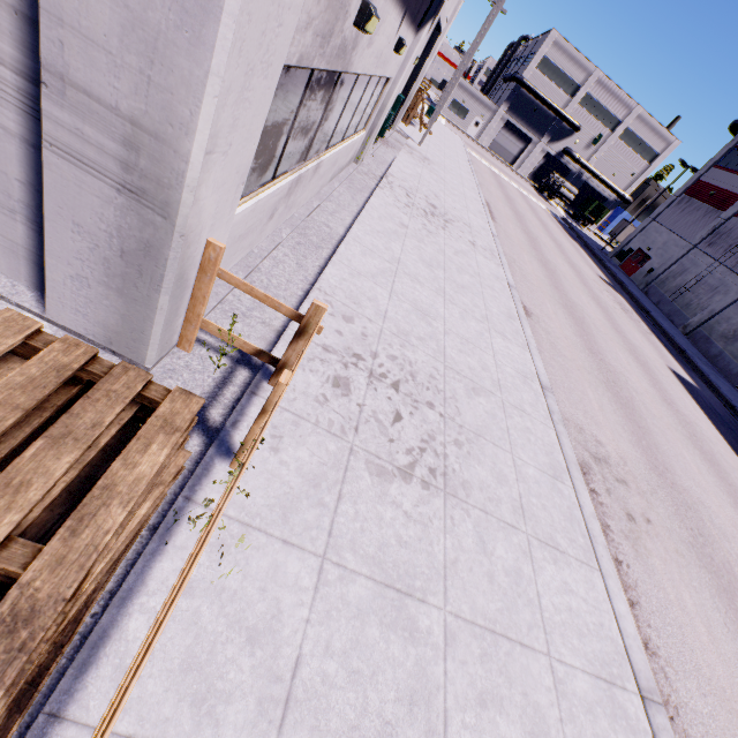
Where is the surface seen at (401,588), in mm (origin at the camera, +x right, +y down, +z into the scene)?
(290, 1941, 3260)

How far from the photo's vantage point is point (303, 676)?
8.19 feet

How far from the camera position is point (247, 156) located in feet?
9.75

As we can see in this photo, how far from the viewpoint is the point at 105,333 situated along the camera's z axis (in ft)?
10.9

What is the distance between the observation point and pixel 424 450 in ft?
15.1

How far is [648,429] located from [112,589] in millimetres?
12392

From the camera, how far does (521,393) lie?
23.1ft

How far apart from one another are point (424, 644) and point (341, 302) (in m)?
4.45

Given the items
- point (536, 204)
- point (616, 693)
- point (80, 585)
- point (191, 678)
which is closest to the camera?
point (80, 585)

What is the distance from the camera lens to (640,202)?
68.2 metres

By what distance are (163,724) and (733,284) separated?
38252mm

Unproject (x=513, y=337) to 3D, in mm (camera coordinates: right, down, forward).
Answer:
(3465, -759, 8836)

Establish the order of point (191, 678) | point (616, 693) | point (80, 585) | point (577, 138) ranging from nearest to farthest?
point (80, 585)
point (191, 678)
point (616, 693)
point (577, 138)

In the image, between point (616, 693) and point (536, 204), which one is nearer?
point (616, 693)

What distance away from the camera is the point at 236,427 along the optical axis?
3.46m

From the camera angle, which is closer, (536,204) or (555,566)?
(555,566)

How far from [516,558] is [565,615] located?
73 centimetres

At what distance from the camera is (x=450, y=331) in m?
7.23

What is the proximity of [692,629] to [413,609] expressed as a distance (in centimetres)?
526

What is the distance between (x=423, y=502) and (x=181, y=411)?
2.87 metres

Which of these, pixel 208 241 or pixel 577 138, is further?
pixel 577 138

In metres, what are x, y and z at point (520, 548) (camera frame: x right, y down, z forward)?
(1.78, 2.11, 4.34)

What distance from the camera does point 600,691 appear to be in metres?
3.62
